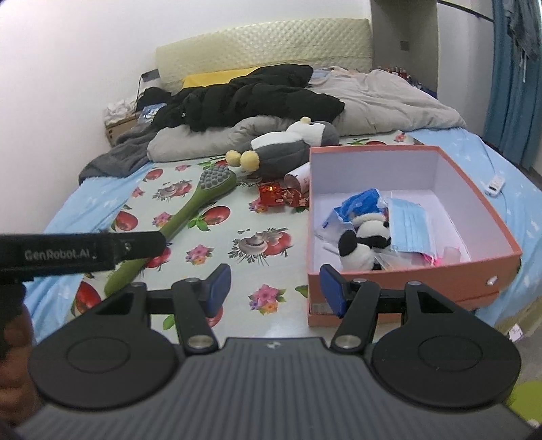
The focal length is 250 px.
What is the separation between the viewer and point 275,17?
163.6 cm

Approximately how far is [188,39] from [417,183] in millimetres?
2053

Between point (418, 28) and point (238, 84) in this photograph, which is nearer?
point (238, 84)

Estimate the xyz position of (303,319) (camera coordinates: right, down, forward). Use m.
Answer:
(0.042, 0.158, 0.342)

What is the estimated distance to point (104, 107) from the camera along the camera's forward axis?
1.584 meters

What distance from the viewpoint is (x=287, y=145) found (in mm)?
605

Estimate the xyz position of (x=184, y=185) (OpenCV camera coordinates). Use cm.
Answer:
(-26.8, -7.5, 70.8)

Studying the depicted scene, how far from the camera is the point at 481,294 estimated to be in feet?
0.833

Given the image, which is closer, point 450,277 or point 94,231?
point 450,277

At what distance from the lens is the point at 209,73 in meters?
1.767

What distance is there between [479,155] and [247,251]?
0.823m

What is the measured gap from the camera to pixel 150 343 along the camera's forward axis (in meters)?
0.055

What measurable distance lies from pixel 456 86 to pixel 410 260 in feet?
6.773

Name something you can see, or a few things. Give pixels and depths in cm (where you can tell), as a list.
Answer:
- orange box (400, 281): 24.6 cm
- small panda plush (362, 244): 37.1 cm
- long green brush (190, 213): 57.8 cm
- blue face mask (410, 223): 42.2 cm
- blue packet (359, 203): 46.3 cm
- white remote (495, 184)

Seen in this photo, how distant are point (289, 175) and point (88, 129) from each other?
177.7 centimetres

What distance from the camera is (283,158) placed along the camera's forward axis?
59.0 centimetres

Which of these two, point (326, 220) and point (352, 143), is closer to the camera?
point (326, 220)

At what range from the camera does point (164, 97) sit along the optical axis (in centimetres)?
177.2
